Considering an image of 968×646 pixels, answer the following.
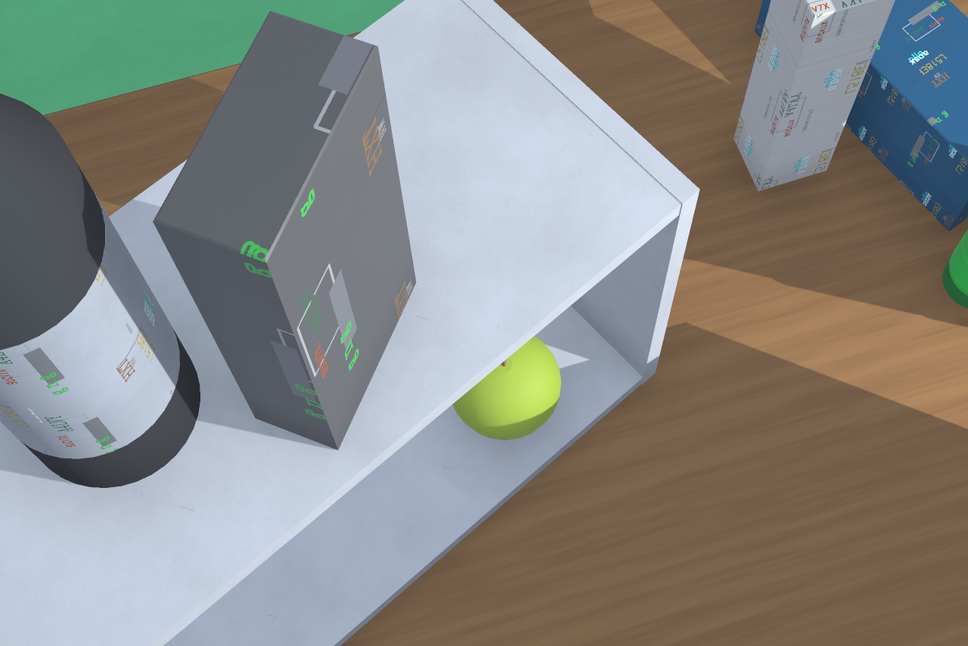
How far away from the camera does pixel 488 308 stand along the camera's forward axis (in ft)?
2.01

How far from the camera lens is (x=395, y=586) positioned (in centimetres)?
78.5

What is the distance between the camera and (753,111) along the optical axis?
33.67 inches

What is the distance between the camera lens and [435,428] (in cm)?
82.2

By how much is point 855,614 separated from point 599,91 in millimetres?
374

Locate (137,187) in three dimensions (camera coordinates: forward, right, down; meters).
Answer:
(0.905, -0.226, -0.088)

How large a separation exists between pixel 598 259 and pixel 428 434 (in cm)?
23.6

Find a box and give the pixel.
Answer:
[296, 227]

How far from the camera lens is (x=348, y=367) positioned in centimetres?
55.7

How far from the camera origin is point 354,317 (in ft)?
1.77

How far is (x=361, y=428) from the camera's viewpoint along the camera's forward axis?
0.59 m

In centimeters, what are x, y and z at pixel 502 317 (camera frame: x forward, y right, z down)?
(61.2, 0.8, -0.2)

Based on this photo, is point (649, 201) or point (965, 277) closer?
point (649, 201)

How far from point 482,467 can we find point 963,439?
286mm

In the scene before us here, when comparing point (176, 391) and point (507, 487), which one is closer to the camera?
point (176, 391)

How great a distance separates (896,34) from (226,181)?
1.813 ft

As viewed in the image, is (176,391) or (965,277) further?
(965,277)

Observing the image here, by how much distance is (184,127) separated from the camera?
36.33 inches
